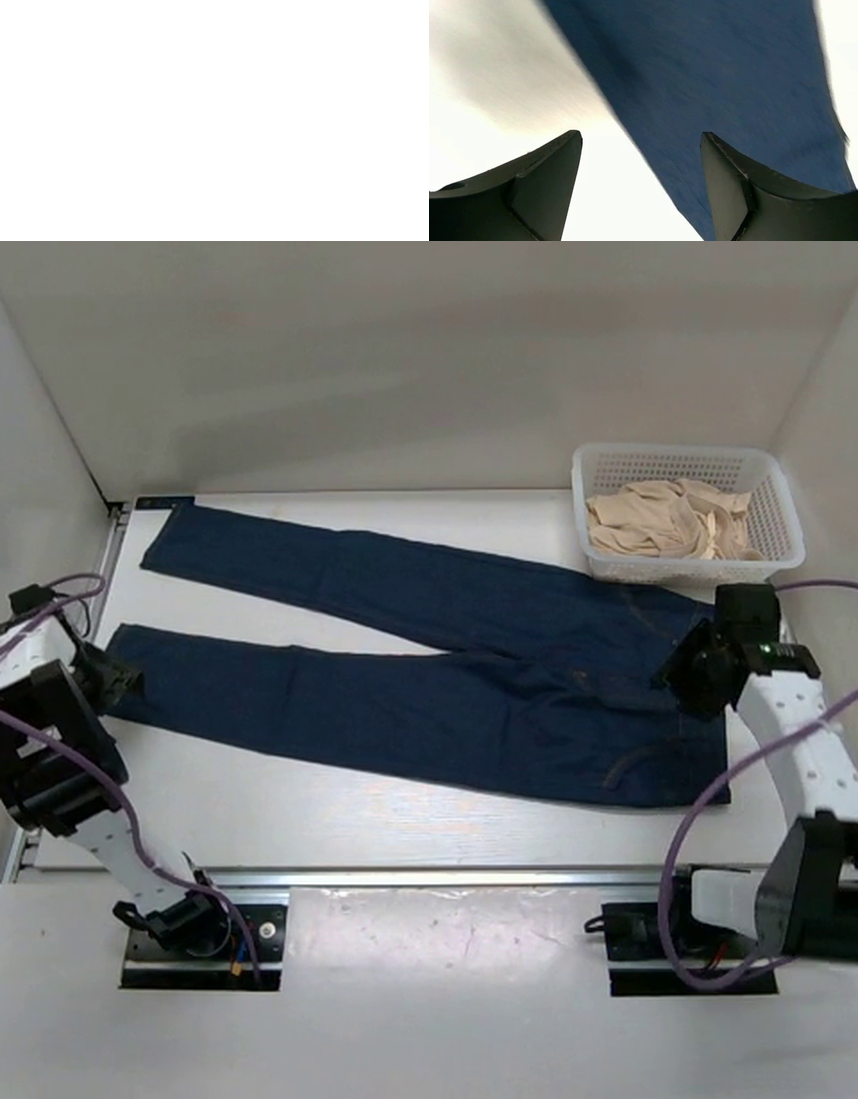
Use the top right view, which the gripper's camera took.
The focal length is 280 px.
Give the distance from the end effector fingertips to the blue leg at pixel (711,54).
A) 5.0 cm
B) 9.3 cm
B
